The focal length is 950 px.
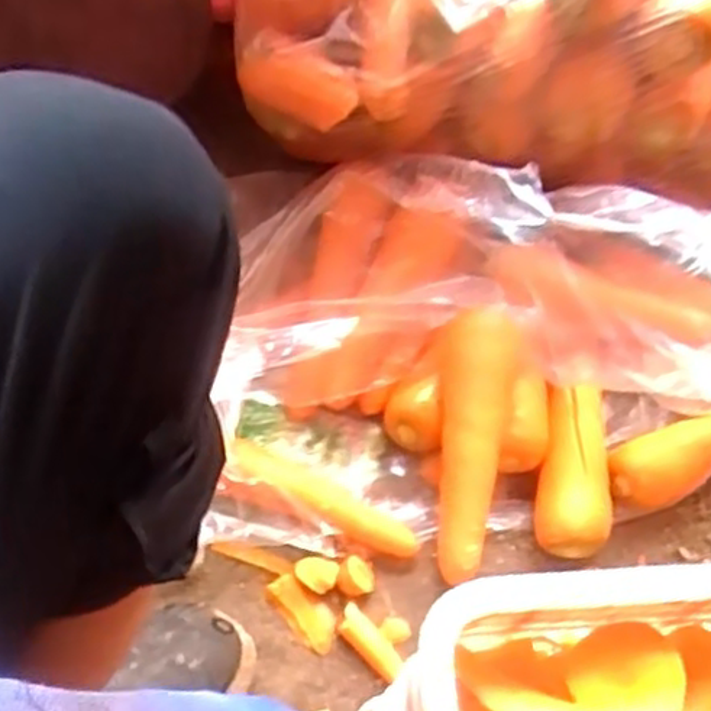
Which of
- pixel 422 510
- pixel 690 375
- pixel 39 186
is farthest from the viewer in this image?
pixel 422 510

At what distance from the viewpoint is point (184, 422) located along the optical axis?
14.37 inches

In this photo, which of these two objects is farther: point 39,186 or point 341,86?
point 341,86

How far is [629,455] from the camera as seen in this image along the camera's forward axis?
2.329ft

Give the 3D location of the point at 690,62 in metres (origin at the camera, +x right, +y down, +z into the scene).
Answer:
(0.217, -0.188, 0.673)

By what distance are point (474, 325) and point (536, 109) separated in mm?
160

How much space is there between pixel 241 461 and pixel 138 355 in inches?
13.19

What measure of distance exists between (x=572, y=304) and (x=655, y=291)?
0.090 m

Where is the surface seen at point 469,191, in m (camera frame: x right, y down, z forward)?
(0.078, -0.111, 0.695)

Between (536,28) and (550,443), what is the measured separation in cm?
28.2

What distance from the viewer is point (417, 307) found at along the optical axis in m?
0.698

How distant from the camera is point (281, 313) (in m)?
0.704

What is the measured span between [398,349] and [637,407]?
203mm

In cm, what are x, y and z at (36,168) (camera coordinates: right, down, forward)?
(-10.7, -6.1, 31.9)

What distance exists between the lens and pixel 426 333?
700mm

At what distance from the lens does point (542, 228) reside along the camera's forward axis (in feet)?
2.178

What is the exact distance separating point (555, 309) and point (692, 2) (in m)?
0.215

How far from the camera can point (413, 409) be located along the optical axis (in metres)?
0.708

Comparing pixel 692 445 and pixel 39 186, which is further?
pixel 692 445

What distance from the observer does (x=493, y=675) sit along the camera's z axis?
0.440 meters

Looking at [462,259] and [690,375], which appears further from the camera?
[462,259]

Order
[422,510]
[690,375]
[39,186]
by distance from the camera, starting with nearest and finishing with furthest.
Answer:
[39,186], [690,375], [422,510]

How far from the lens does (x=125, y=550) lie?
0.376 m
